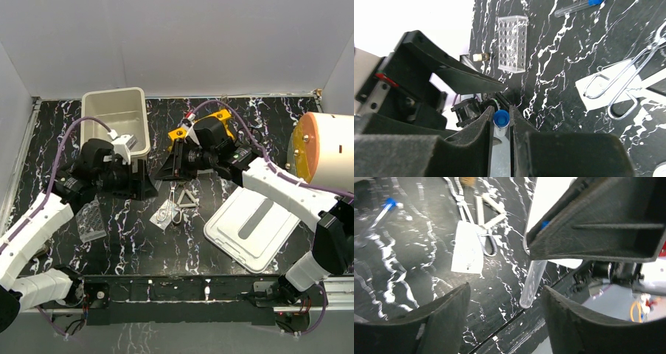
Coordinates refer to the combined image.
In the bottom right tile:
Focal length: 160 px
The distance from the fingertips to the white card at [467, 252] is 182 millimetres.
